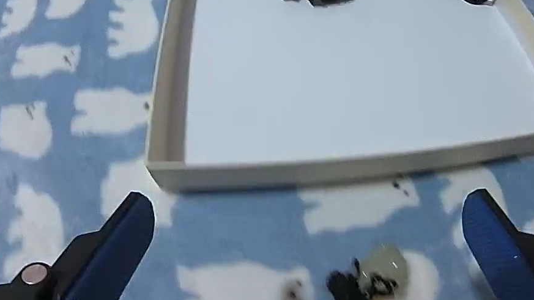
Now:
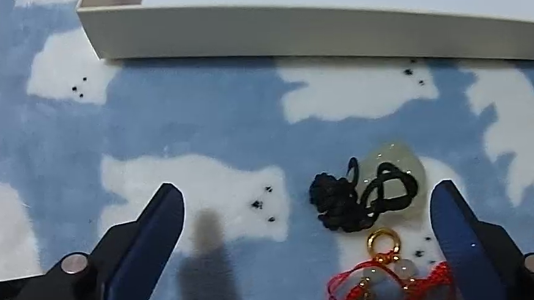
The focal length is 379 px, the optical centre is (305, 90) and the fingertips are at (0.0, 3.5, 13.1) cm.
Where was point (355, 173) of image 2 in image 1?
[357, 269]
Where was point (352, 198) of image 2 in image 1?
[355, 287]
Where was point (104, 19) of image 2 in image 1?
[167, 172]
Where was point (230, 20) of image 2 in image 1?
[264, 170]
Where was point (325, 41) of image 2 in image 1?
[334, 173]
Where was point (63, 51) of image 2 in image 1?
[127, 180]
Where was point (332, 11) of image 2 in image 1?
[339, 159]
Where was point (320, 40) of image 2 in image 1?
[330, 174]
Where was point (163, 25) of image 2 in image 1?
[212, 174]
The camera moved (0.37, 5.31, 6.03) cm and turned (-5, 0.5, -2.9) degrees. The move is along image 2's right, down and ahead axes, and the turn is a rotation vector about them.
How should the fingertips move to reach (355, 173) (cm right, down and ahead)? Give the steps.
Match in image 1: (357, 269)
Lens distortion: too large to triangulate
Estimated depth ≈ 14.0 cm
Right of the camera = (x - centre x) * depth / focal length = (355 - 305) * 14.0 / 379 = 1.8 cm
Down from the camera = (y - centre y) * depth / focal length = (173 - 90) * 14.0 / 379 = 3.1 cm
From the fingertips = (right, down, depth) - fingertips = (1.8, 3.1, 14.0) - (0.0, 3.5, 13.1) = (1.8, -0.4, 0.9) cm
If I closed now, would that point be between the fingertips? maybe
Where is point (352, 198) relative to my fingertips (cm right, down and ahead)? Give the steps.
Match in image 1: (355, 287)
Lens distortion: too large to triangulate
Estimated depth ≈ 13.0 cm
Right of the camera = (x - centre x) * depth / focal length = (352 - 305) * 13.0 / 379 = 1.6 cm
Down from the camera = (y - centre y) * depth / focal length = (198 - 90) * 13.0 / 379 = 3.7 cm
From the fingertips = (right, down, depth) - fingertips = (1.6, 3.7, 13.0) - (0.0, 3.5, 13.1) = (1.6, 0.2, -0.1) cm
If I closed now, would that point be between the fingertips? yes
